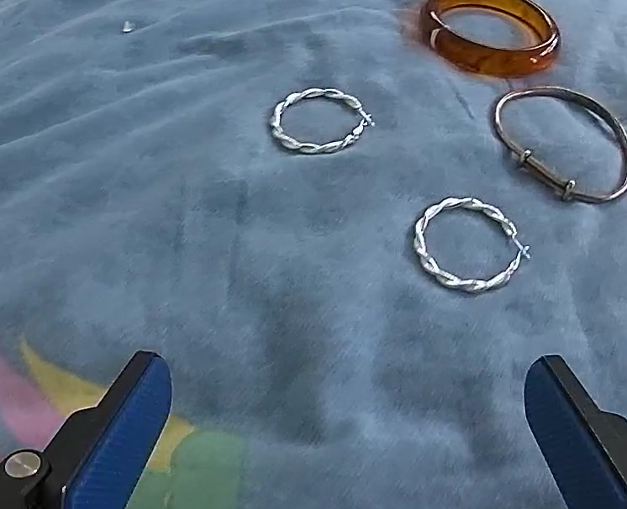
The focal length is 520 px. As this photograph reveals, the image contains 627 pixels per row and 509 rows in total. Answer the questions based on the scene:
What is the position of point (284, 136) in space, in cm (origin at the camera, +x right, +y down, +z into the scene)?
(-1.2, -4.7, 20.2)

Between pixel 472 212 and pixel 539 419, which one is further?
pixel 472 212

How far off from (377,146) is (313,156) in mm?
26

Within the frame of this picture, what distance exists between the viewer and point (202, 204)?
0.606 feet

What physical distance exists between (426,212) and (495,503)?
10.5 centimetres

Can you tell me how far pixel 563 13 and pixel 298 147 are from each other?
0.198 meters

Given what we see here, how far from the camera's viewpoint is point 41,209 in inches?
7.19

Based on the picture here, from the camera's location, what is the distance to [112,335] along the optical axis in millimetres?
159

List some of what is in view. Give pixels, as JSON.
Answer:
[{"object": "amber bangle", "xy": [491, 39]}, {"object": "thin silver bangle", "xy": [566, 155]}]

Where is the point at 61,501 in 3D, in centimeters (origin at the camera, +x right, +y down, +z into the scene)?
(-3.9, 3.8, 6.6)

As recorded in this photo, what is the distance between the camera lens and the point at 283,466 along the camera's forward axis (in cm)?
14.0

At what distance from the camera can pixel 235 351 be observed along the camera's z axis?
15.8 cm

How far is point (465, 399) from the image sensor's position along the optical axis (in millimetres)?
150

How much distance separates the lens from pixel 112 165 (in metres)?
0.194

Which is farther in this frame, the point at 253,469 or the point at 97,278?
the point at 97,278

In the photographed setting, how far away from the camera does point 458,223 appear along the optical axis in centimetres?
18.4

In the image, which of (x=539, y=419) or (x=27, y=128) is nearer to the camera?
(x=539, y=419)

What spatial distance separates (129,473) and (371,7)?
0.250 metres
